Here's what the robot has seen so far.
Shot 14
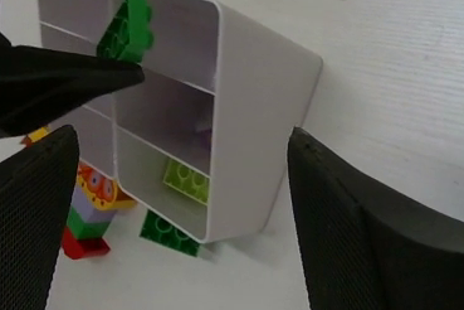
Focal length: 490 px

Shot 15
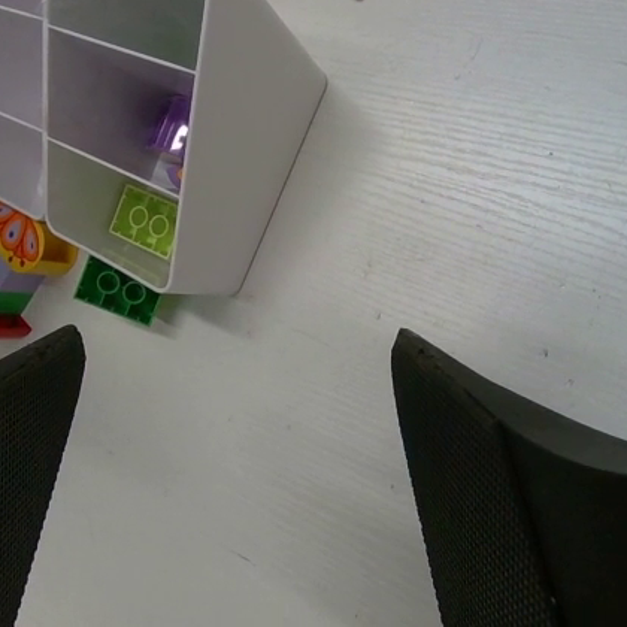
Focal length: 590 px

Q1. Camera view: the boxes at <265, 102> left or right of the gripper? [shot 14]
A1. Right.

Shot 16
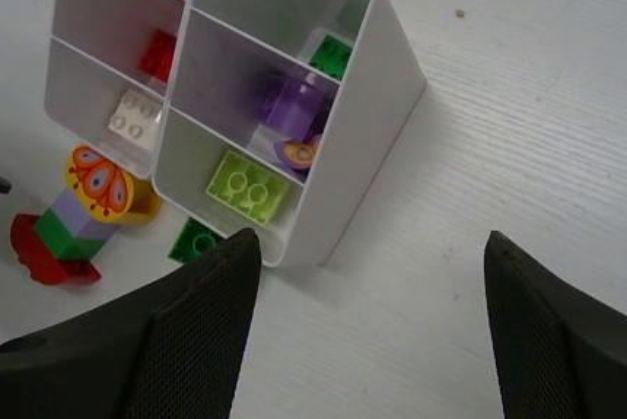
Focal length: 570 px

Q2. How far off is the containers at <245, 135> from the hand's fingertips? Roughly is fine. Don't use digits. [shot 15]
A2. Six inches.

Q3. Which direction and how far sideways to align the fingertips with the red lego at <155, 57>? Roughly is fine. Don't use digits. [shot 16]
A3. Left by six inches.

